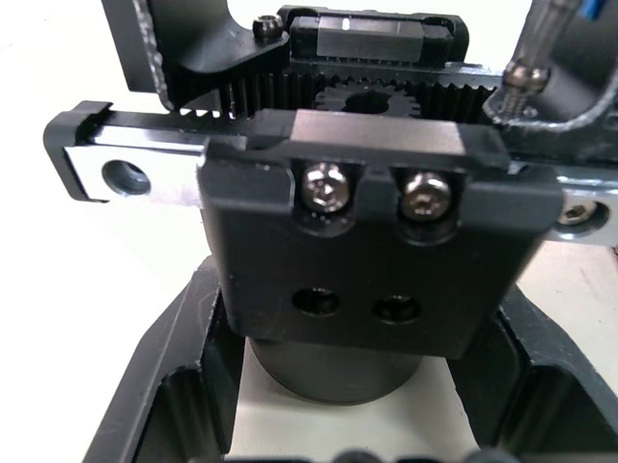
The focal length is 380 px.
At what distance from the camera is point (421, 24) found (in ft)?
0.230

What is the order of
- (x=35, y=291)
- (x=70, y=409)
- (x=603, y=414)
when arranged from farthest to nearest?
(x=35, y=291) → (x=70, y=409) → (x=603, y=414)

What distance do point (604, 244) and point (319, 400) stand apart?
0.205 feet

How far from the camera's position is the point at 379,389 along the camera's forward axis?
7.8cm

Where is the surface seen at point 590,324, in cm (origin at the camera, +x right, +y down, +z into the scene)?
(7.8, 2.6, 10.4)

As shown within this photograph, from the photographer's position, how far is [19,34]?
0.822 feet

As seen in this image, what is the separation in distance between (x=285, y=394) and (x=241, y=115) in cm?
6.3

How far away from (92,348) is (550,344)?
0.100 meters

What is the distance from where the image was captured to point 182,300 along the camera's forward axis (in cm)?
6.7

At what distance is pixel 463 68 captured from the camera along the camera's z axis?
0.230 feet

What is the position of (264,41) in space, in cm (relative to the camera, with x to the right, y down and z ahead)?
(-0.7, -3.2, 6.3)

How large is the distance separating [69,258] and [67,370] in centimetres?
3.8

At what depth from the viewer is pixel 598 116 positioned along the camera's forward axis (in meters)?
0.046

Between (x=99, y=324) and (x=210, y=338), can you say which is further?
(x=99, y=324)

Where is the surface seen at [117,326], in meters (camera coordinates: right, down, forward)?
(-0.050, 0.025, 0.100)

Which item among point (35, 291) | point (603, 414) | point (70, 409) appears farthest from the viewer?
point (35, 291)

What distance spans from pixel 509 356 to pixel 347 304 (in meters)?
0.031

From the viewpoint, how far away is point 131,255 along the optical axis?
116mm

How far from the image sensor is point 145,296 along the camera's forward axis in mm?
106

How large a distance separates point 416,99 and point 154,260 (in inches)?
3.42

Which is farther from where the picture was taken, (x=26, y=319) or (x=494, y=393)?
(x=26, y=319)

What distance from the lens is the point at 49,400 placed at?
0.285ft
